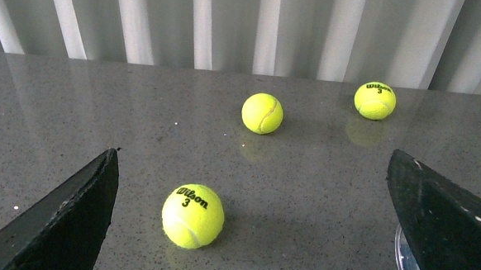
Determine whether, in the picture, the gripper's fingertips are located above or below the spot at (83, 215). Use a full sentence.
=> The gripper's fingertips appear above the spot at (83, 215) in the picture.
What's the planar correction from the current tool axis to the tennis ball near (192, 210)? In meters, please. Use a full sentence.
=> Move the gripper 0.038 m to the left and 0.207 m down.
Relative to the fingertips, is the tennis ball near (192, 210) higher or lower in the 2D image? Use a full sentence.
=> The tennis ball near (192, 210) is lower in the 2D image.
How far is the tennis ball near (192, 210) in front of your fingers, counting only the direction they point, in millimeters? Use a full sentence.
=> The tennis ball near (192, 210) lies ahead of the gripper tips, along the gripper axis, by 158 mm.
